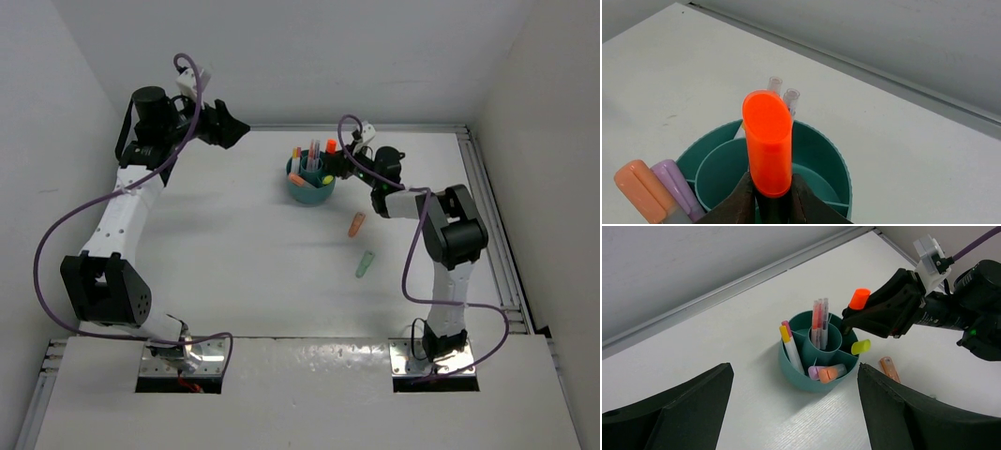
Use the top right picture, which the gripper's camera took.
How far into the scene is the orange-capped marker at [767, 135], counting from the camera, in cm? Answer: 8.6 cm.
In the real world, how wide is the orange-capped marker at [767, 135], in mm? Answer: 14 mm.
